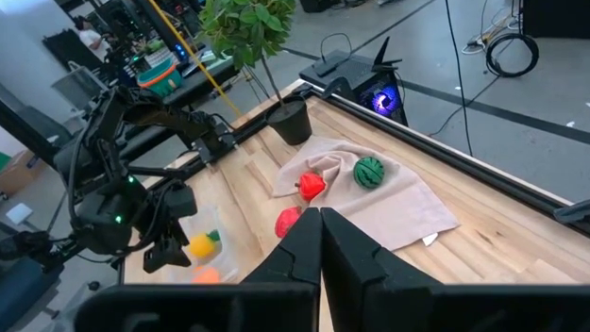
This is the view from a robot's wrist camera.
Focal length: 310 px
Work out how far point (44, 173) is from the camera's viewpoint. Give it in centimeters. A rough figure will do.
442 cm
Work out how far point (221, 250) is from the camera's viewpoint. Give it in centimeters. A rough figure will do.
67 cm
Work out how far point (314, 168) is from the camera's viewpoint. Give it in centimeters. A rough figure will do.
71 cm
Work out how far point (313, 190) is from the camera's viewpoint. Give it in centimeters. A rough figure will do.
64 cm
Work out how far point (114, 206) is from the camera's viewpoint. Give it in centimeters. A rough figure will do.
42 cm
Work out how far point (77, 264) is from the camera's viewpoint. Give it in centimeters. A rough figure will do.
228 cm
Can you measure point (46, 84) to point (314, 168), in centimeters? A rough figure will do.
516 cm
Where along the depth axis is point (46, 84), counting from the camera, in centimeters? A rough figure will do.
427 cm
